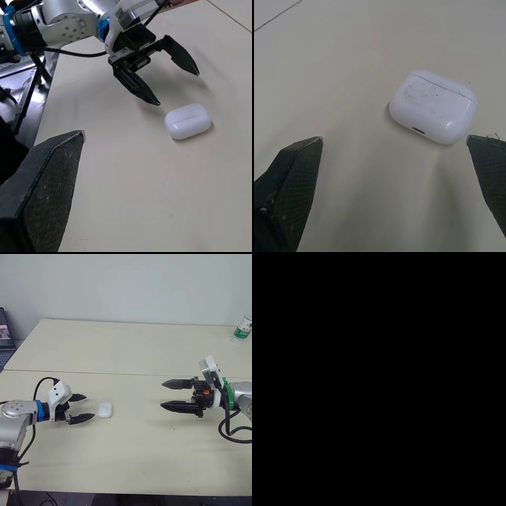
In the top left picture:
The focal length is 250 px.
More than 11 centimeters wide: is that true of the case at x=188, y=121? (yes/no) No.
